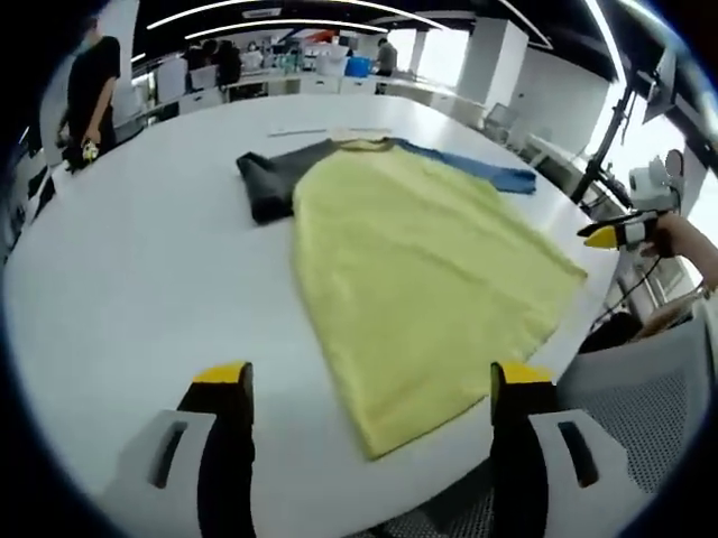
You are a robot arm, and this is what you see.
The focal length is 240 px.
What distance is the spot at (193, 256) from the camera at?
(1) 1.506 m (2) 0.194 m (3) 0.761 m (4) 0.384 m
2

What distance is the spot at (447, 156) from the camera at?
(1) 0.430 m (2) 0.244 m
1

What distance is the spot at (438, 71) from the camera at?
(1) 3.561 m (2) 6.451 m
1

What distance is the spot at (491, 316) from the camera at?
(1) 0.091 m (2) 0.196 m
2

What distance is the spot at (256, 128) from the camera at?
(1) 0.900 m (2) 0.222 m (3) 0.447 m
3

